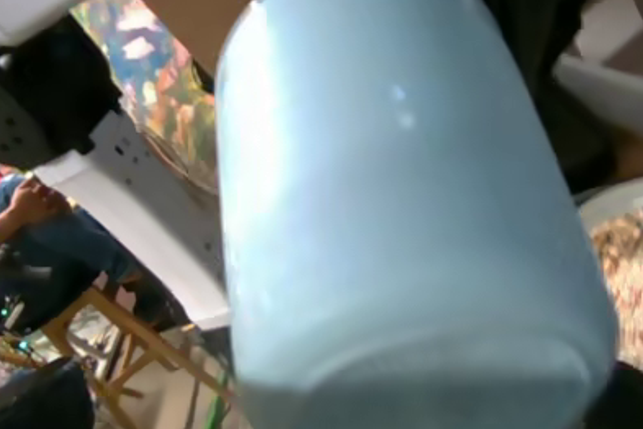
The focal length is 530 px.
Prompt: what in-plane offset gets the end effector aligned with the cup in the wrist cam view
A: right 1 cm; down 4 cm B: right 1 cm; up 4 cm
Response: B

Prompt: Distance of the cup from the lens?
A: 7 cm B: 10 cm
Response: A

